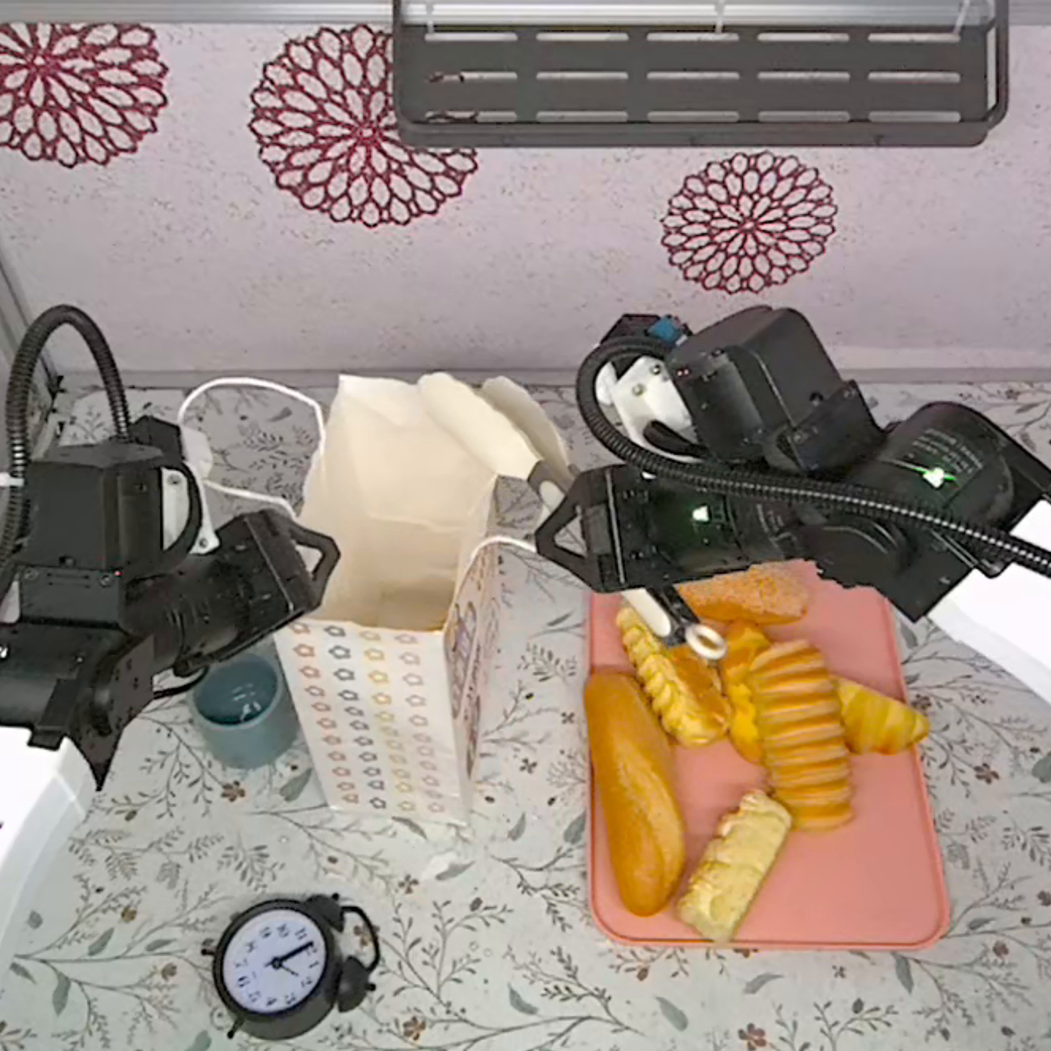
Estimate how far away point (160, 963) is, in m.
0.860
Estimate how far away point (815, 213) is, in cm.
114.3
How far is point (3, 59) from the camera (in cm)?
100.3
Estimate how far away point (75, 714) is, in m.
0.507
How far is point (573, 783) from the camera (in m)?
0.949
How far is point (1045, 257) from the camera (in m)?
1.178
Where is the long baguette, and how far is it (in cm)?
(641, 772), 89.8 cm
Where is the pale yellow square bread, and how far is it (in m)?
(728, 880), 0.841 m
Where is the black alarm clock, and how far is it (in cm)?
(287, 967), 83.2 cm
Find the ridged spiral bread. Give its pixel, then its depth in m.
(810, 775), 0.909 m
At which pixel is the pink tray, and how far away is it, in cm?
(871, 882), 89.3 cm
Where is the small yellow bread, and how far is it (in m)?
(872, 725), 0.918 m
